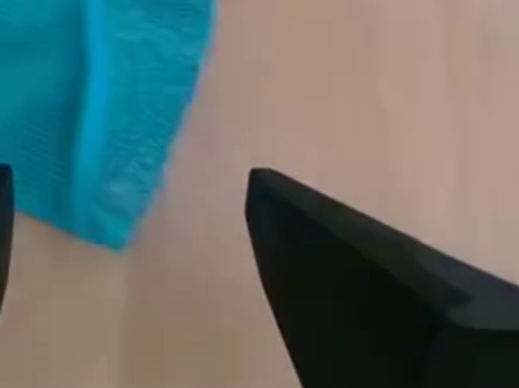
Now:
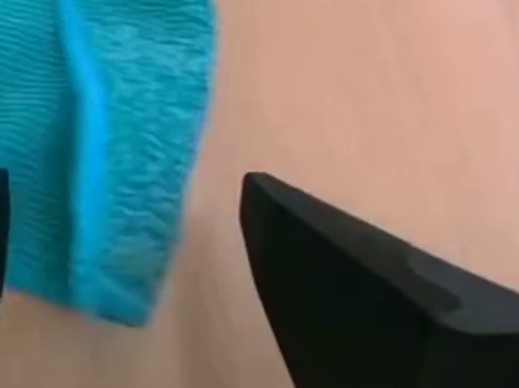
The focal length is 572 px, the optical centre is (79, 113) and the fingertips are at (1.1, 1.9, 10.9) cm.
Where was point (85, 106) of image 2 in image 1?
[93, 76]
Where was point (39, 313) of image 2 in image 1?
[41, 231]
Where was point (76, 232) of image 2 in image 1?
[76, 175]
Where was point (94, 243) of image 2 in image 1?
[89, 185]
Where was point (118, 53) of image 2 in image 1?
[127, 34]
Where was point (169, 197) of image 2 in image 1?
[153, 153]
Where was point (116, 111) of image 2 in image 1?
[118, 83]
